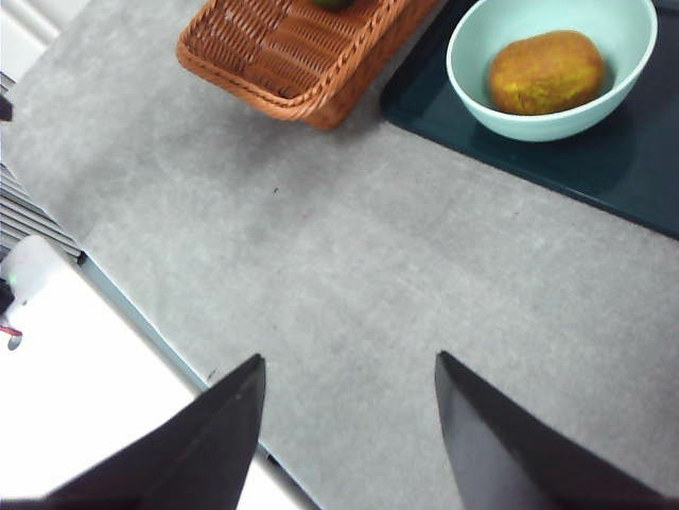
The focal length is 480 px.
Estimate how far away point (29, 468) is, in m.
0.386
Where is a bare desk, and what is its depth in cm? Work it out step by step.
Position in the image: (350, 276)
Edges: (268, 442), (423, 139)
Size in pixels = sqrt((423 - 268)^2 + (442 - 139)^2) = 340 px
Actual size ≈ 24.8 cm
Distance from the camera = focal length * actual size / size in pixels = 480 * 24.8 / 340 = 35.0 cm
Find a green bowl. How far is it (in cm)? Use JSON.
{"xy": [483, 89], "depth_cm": 34.0}
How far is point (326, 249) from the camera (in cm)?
36.5
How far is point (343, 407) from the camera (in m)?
0.312
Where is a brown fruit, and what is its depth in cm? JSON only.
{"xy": [546, 71], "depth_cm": 29.8}
